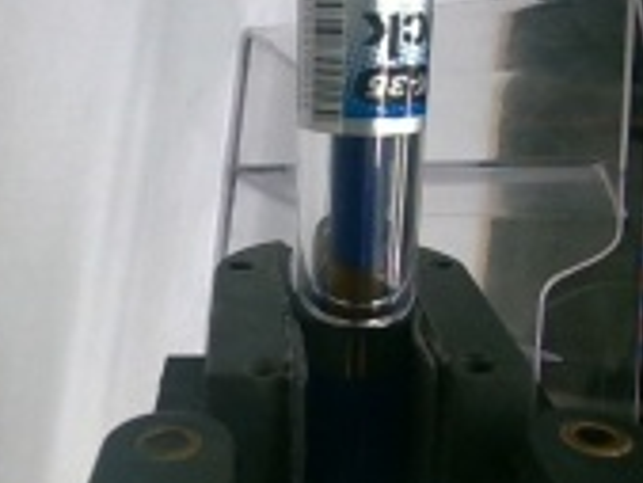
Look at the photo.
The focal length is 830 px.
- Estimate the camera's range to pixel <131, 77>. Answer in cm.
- about 18.9 cm
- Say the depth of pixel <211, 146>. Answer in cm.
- about 21.9 cm
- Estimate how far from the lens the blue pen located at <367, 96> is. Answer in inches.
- about 3.1 in
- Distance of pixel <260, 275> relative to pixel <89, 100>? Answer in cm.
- about 9.6 cm
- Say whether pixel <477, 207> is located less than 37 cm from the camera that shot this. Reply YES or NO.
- YES
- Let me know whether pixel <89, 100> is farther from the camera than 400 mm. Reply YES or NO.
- NO
